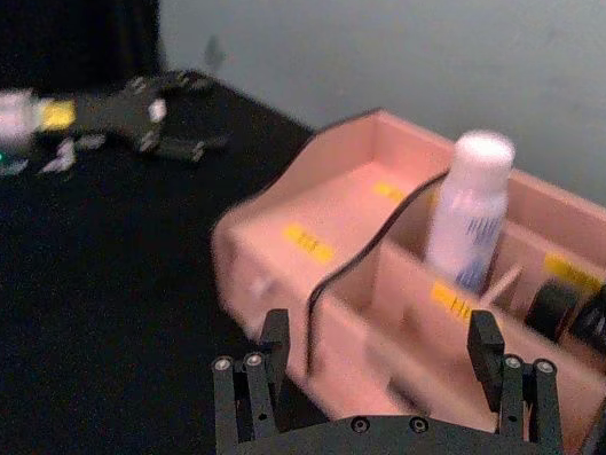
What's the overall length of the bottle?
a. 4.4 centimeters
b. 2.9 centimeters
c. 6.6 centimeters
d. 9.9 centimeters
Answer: d. 9.9 centimeters
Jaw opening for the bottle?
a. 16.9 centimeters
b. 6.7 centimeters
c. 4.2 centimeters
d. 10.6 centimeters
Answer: c. 4.2 centimeters
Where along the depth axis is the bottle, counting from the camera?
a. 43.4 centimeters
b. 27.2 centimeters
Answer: b. 27.2 centimeters
